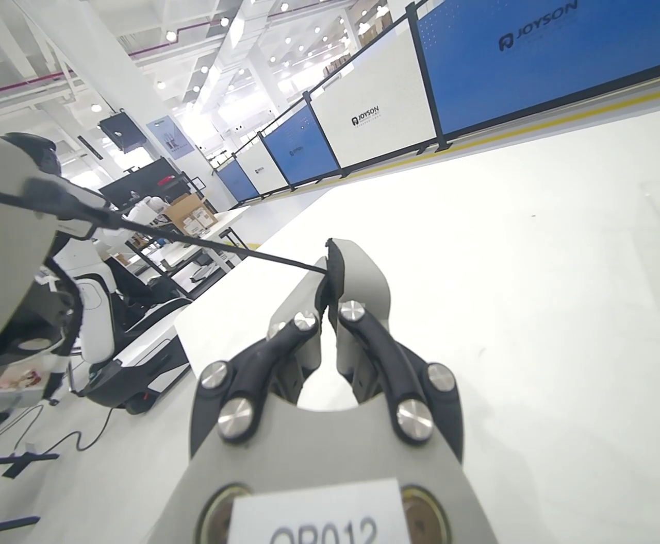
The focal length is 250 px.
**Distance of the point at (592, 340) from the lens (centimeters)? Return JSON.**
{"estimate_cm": 15.0}

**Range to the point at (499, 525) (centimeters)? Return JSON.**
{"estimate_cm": 11.0}

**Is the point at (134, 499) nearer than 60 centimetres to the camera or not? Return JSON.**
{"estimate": false}

